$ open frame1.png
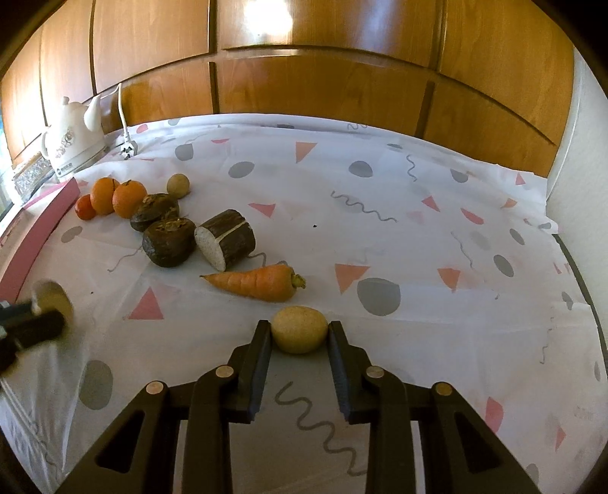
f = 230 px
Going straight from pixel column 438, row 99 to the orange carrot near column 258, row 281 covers 0.421 m.
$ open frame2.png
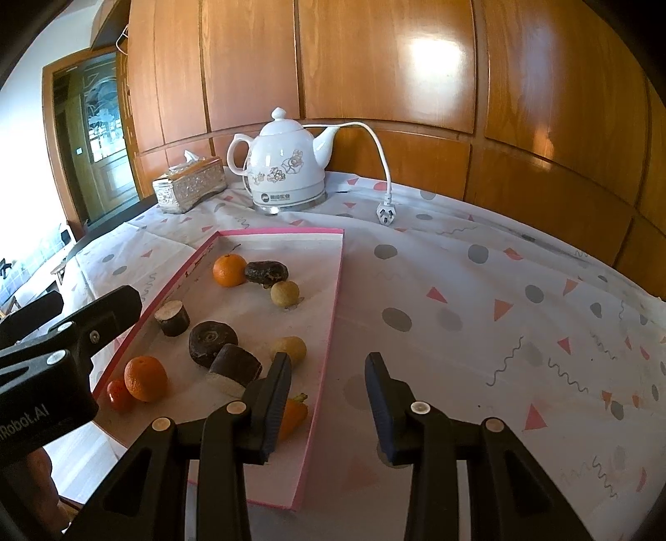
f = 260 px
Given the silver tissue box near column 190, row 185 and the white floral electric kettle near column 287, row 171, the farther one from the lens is the silver tissue box.
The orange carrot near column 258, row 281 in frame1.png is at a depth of 0.128 m.
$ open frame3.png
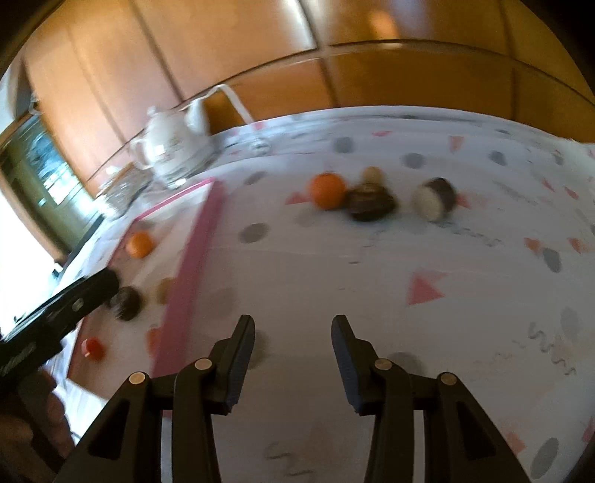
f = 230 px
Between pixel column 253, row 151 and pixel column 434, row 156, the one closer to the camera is pixel column 434, row 156.
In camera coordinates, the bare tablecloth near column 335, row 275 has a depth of 0.171 m.
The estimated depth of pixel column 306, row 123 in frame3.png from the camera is 0.388 m.
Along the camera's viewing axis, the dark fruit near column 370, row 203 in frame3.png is 0.183 m out.
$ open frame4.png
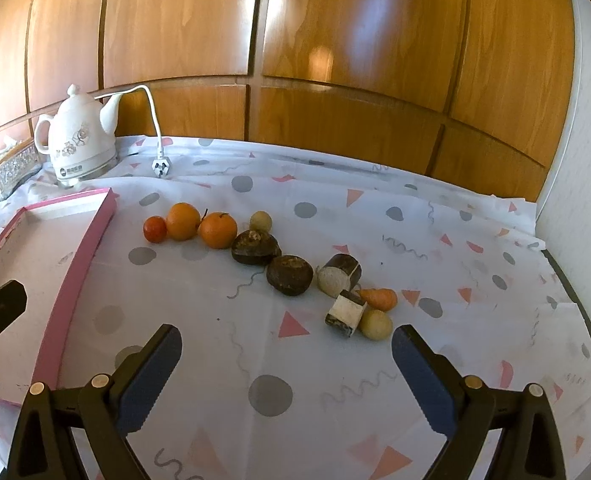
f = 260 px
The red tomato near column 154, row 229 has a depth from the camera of 0.243 m.
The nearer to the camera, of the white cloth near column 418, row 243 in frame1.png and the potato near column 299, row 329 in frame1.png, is the potato.
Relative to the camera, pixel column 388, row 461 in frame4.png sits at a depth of 0.116 m.
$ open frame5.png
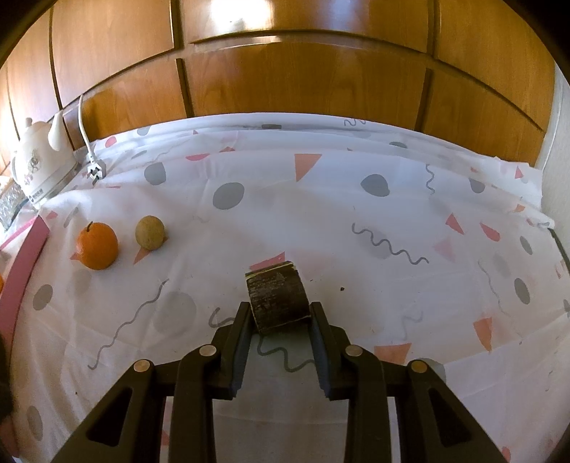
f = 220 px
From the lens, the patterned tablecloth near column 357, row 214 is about 0.175 m away.
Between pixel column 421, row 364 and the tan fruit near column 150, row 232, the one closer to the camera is pixel column 421, row 364.
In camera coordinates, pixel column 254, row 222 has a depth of 0.169 m.
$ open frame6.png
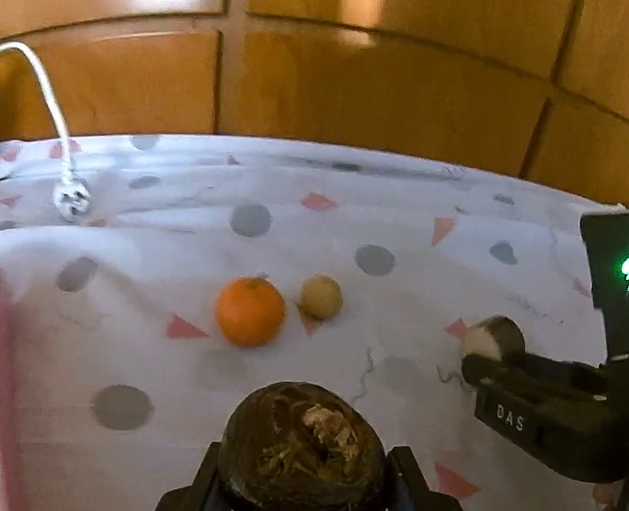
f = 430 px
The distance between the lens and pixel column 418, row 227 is 0.351 m.
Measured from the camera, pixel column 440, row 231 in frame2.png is 0.371 m away.
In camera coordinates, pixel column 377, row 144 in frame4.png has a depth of 0.470 m.
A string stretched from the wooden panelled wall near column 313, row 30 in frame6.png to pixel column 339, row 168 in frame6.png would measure 0.155 m.
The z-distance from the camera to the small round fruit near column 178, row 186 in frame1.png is 0.198 m.
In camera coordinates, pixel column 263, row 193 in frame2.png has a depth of 0.429 m.
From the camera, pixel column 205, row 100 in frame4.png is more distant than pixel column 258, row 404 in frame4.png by 0.294 m.
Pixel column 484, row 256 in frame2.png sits 0.301 m from the camera.
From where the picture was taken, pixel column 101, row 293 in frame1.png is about 0.125 m away.
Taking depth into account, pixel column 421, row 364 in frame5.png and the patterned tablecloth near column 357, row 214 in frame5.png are 0.130 m apart.
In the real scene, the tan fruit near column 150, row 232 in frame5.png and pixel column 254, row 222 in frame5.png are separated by 0.080 m, point to point.
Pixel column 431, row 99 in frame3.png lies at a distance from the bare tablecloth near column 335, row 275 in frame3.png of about 0.398 m.
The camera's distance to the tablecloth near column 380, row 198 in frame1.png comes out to 0.220 m.
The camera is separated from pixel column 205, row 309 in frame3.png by 0.183 m.
